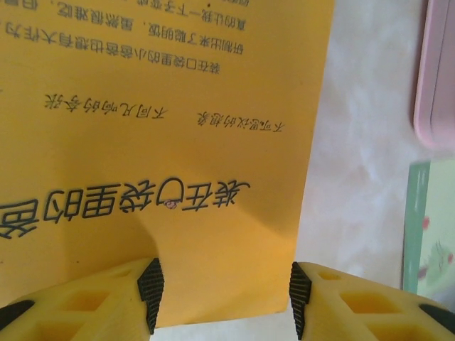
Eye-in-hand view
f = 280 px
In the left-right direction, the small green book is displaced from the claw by 12.8 centimeters to the right.
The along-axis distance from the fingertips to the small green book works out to 6.1 centimeters.
